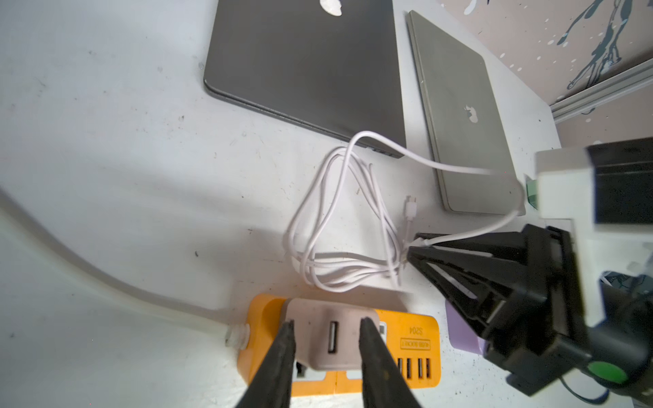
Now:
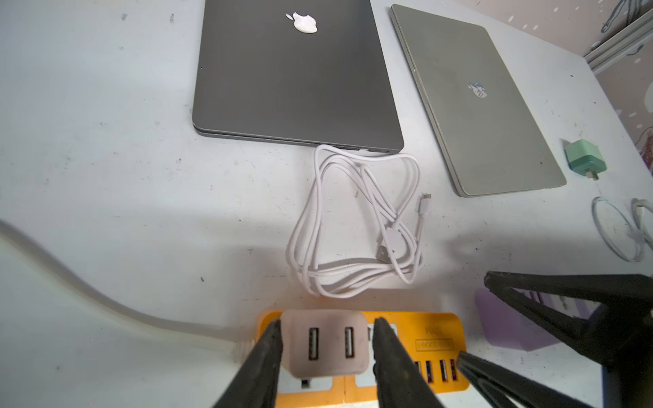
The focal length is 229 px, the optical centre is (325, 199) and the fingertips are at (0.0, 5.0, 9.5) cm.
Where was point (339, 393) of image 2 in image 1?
[331, 384]
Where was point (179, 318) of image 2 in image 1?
[169, 293]
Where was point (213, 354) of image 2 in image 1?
[203, 336]
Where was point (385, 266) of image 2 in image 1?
[377, 266]
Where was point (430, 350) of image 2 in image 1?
[411, 348]
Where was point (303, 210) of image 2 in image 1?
[305, 198]
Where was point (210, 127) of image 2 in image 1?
[223, 89]
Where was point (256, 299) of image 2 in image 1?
[251, 282]
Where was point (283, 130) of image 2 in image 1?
[297, 110]
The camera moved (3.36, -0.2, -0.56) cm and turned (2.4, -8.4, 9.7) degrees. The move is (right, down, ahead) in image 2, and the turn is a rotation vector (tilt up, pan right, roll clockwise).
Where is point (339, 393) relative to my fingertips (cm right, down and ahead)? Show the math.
Same point in image 1: (331, 384)
Lens distortion: small
Without the rotation = (331, 384) rotated by (-2.4, 8.4, -9.7) degrees = (400, 399)
Disparity in x = 400 - 339 = 61 px
Pixels from centre = 400 - 325 = 75 px
Depth = (focal length · move right - pixels from centre · move ahead) / disparity = (229 · 3.36 - 75 · (-0.56)) / 61 = (769.44 - (-42)) / 61 = 811.44 / 61 = 13.3 cm
Right of the camera ≈ 0.8 cm
Down from the camera ≈ 10.6 cm
From the fingertips = (right, down, depth) - fingertips = (0.8, 10.6, 13.3) - (0.0, 5.0, 9.5) = (0.8, 5.6, 3.8) cm
Between the fingers? no
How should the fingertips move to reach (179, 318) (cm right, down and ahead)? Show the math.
Same point in image 1: (169, 293)
Lens distortion: small
Without the rotation = (169, 293) rotated by (-2.4, 8.4, -9.7) degrees = (229, 317)
Disparity in x = 229 - 179 = 50 px
Pixels from centre = 229 - 325 = -96 px
Depth = (focal length · move right - pixels from centre · move ahead) / disparity = (229 · 3.36 - (-96) · (-0.56)) / 50 = (769.44 - 53.76) / 50 = 715.68 / 50 = 14.3 cm
Right of the camera ≈ -9.1 cm
Down from the camera ≈ 7.0 cm
From the fingertips = (right, down, depth) - fingertips = (-9.1, 7.0, 14.3) - (0.0, 5.0, 9.5) = (-9.1, 2.0, 4.8) cm
Between the fingers? no
